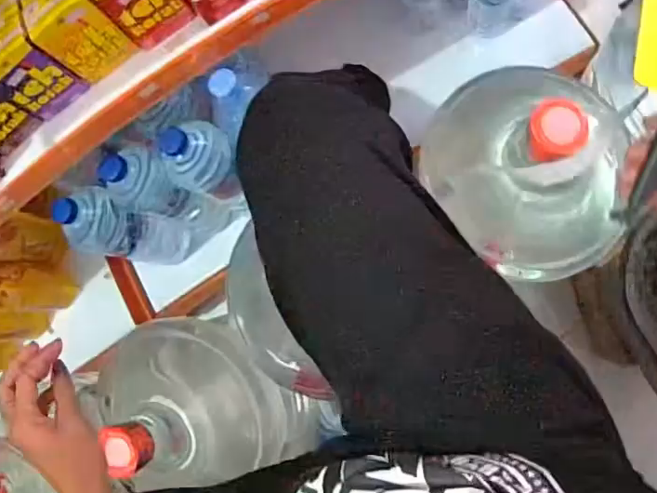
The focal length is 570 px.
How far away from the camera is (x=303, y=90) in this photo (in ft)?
1.600

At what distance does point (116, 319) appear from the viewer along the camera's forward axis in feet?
3.182

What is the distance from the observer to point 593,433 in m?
0.438

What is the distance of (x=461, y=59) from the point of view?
36.46 inches

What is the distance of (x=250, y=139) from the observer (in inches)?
18.85

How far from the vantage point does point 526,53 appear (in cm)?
88.1
